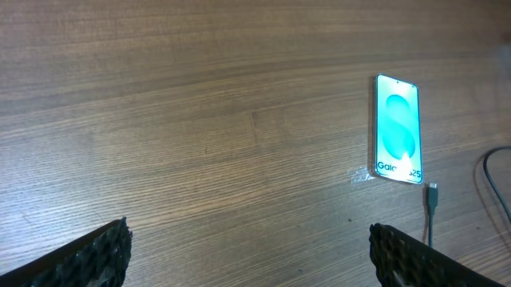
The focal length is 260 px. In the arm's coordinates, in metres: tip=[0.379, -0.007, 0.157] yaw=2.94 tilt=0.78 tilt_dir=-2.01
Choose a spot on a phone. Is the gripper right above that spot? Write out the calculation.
Phone: pixel (398, 129)
Where the gripper would land: (213, 227)
Error right in the image ≈ 0.235 m
Error up in the image ≈ 0.126 m
Image right, in the arm's axes = (cos(yaw), sin(yaw)) = (cos(2.94), sin(2.94)) = (-0.980, 0.200)
Image up, in the arm's axes = (-sin(yaw), cos(yaw)) = (-0.200, -0.980)
Move = error right · image right + error up · image up = 0.235 · (-0.980, 0.200) + 0.126 · (-0.200, -0.980) = (-0.255, -0.076) m
Target = tip + move = (0.379, -0.007) + (-0.255, -0.076) = (0.124, -0.083) m
Distance to move = √((-0.255)² + (-0.076)²) = 0.266 m
Lined up (within 0.02 m)? 0.266 ≥ 0.02, so no
